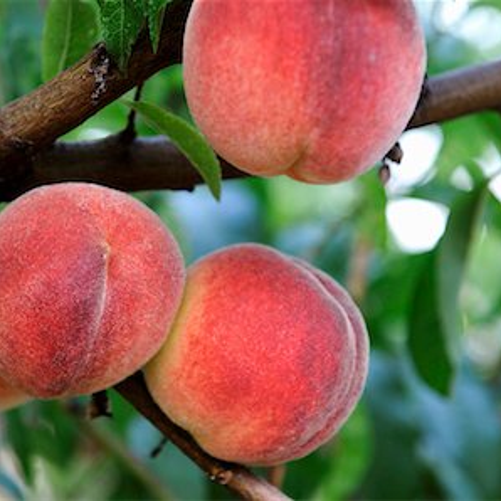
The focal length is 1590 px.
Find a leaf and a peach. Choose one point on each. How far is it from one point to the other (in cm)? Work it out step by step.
Leaf: at (444, 295), depth ≈ 64.9 cm
Peach: at (261, 357), depth ≈ 50.7 cm
Difference across the image ≈ 8.5 cm
Depth difference = 64.9 - 50.7 = 14.2 cm
Distance = sqrt(difference across the image^2 + depth difference^2) = sqrt(8.5^2 + 14.2^2) = 16.5 cm
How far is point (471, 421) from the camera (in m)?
0.836
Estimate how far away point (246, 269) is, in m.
0.522
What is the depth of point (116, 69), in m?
0.498
